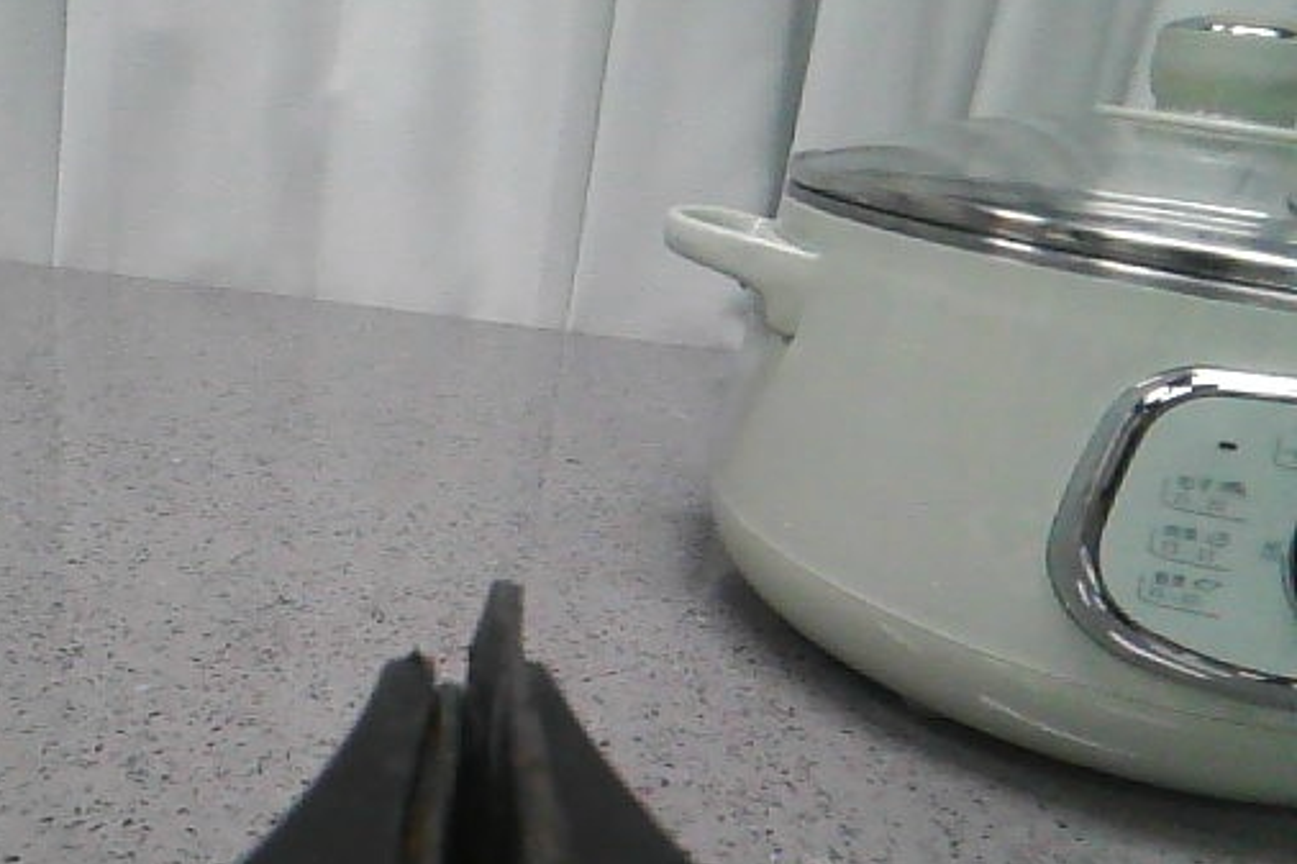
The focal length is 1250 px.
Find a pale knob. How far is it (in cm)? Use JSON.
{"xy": [1226, 65], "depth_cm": 35.0}
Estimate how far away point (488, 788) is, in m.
0.11
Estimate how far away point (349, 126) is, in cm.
74.5
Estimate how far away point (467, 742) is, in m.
0.12
